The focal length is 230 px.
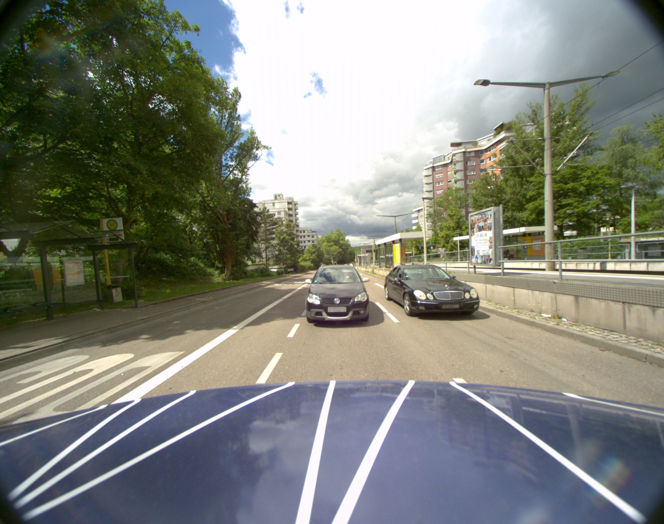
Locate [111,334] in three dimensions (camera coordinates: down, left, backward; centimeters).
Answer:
(172, 548, -576)

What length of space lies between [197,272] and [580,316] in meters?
24.6

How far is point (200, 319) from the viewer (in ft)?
24.9

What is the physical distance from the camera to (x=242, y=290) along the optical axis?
14904 millimetres

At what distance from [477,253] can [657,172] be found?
24879 mm

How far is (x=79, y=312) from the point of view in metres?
9.40

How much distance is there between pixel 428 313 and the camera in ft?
20.7

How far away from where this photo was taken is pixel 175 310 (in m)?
8.70

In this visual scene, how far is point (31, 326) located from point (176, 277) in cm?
1287

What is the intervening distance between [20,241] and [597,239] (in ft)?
124

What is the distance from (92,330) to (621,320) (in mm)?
11448

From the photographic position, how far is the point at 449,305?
6.22 metres

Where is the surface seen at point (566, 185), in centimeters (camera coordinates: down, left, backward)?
(-1049, -3102, -3097)

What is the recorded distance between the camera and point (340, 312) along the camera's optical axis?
5.89m

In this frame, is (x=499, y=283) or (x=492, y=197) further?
(x=492, y=197)

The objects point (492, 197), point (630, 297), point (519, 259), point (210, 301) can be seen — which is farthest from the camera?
point (492, 197)

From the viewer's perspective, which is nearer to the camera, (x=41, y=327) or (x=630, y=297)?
(x=630, y=297)

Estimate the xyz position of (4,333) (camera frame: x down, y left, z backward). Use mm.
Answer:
(1823, 8763, -6219)

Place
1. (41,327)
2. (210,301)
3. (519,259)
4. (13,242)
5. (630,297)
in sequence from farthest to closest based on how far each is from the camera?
(519,259), (210,301), (41,327), (13,242), (630,297)

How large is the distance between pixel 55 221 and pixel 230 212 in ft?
46.5

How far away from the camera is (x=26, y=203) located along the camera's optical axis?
9616 millimetres

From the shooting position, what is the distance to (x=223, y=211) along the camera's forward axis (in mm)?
22063

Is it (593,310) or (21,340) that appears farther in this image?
(21,340)
